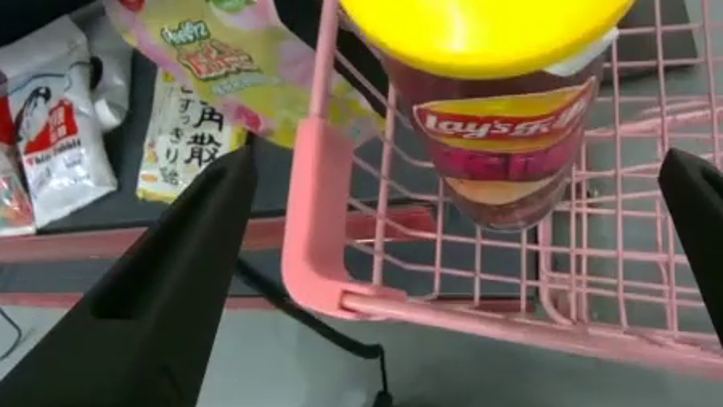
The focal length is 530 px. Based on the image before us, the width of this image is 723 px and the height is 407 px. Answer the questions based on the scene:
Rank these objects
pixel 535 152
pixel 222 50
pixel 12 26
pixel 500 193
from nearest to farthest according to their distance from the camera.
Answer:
pixel 535 152 → pixel 500 193 → pixel 222 50 → pixel 12 26

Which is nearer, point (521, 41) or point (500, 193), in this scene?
point (521, 41)

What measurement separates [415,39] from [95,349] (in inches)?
2.87

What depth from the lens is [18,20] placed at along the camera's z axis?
744mm

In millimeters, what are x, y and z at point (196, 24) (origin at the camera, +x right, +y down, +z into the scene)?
(-110, -120, 363)

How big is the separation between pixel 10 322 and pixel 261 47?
1.429m

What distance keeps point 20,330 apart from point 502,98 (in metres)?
1.655

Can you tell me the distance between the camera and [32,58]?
25.87 inches

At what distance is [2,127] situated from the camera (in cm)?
67.4

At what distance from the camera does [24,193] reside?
68.1 cm

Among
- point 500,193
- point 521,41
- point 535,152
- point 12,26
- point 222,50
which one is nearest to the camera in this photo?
point 521,41

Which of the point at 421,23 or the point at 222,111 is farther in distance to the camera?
the point at 222,111

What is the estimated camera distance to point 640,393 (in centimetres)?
74.1

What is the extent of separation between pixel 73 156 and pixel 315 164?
1.640 feet

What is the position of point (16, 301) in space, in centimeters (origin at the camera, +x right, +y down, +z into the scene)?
(-86.1, 24.4, 143.4)

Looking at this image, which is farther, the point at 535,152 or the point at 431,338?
the point at 431,338

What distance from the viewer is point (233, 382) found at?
1.068m

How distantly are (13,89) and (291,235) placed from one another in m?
0.620

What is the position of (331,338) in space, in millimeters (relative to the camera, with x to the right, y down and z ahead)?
(-50, 236, 948)

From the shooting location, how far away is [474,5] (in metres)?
0.097

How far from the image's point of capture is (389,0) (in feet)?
0.334

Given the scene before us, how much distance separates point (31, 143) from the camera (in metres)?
0.645

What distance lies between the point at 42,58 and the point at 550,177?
2.153 ft
